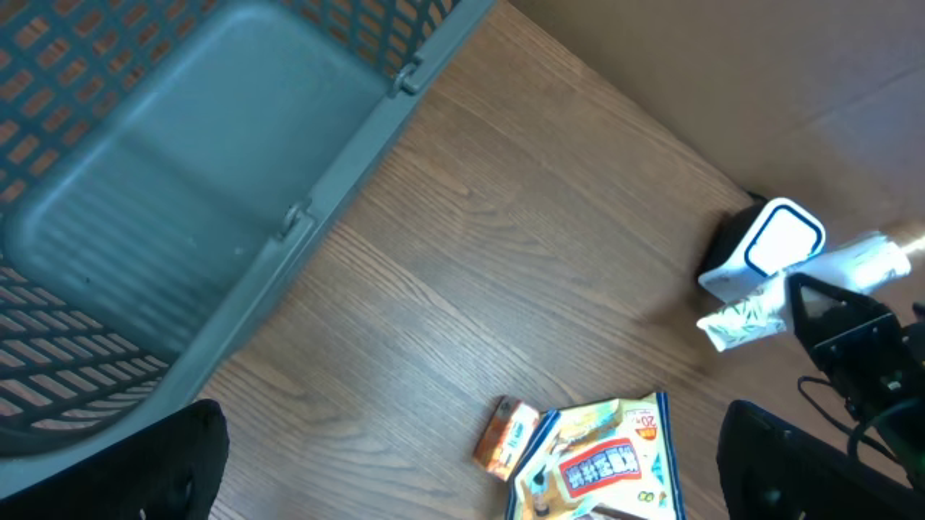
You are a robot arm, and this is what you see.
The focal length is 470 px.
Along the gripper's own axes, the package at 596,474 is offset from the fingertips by 13.4 centimetres right, 33.5 centimetres down and 26.4 centimetres forward.
